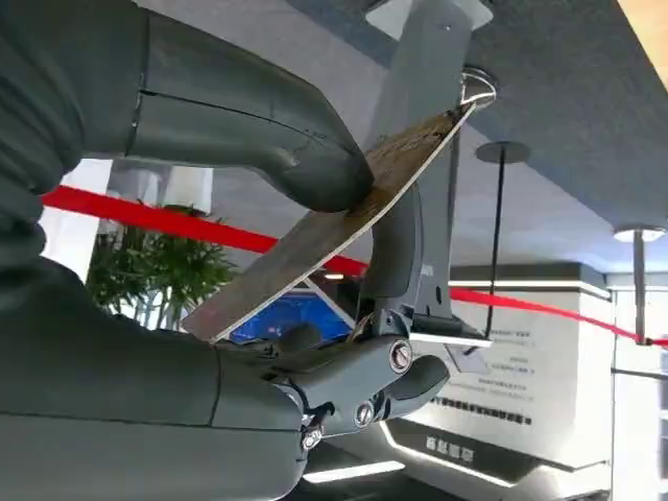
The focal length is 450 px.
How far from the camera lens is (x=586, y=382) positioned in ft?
13.31

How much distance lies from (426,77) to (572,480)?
12.932ft

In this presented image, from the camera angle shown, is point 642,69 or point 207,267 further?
point 207,267

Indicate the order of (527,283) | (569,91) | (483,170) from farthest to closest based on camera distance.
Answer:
(527,283) → (483,170) → (569,91)

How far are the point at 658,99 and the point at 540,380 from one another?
10.392ft

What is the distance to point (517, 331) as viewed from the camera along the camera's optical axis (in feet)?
14.82

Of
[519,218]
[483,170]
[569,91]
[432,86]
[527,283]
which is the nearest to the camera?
[432,86]

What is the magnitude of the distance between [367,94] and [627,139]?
123.9 centimetres

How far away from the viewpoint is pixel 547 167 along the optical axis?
8.132 feet

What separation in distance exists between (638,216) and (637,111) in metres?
1.56

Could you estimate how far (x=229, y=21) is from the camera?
1639mm

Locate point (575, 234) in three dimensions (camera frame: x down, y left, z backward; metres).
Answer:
(-0.134, -1.982, -3.612)

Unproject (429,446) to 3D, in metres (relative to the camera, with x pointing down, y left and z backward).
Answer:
(2.093, -1.023, -4.762)

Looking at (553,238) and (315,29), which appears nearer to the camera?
(315,29)

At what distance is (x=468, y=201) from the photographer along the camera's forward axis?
10.405 ft

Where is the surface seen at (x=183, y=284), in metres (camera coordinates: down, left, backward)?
(0.199, 0.884, -2.688)

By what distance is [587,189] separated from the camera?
2.72 metres

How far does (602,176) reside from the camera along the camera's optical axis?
2505mm

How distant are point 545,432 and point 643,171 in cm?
270.3

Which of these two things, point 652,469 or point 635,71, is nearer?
point 635,71

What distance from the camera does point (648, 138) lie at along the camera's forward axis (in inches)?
79.67

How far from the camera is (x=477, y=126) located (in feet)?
7.03

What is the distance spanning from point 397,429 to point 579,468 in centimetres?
191.4
